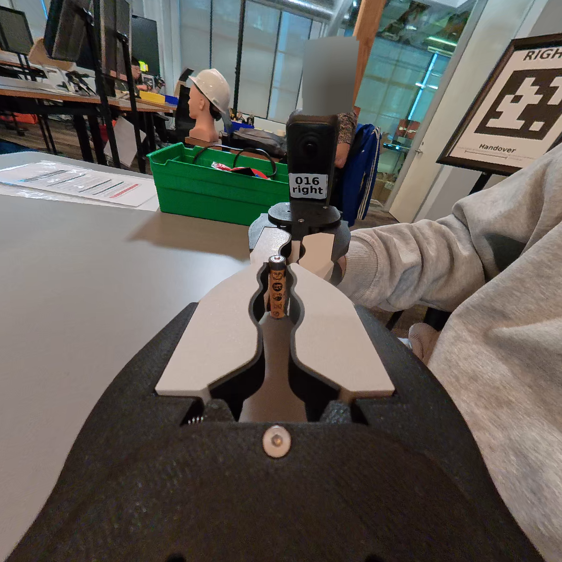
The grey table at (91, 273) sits 29.1cm from the camera.
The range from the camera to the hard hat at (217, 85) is 142.7cm.
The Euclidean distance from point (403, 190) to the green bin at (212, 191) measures 385.6cm.
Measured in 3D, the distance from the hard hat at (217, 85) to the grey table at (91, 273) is 163.9cm.
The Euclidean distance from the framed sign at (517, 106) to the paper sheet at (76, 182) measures 106.6cm.
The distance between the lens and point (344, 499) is 4.2cm.
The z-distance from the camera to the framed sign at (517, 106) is 59.6cm.
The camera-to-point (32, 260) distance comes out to 28.7cm.
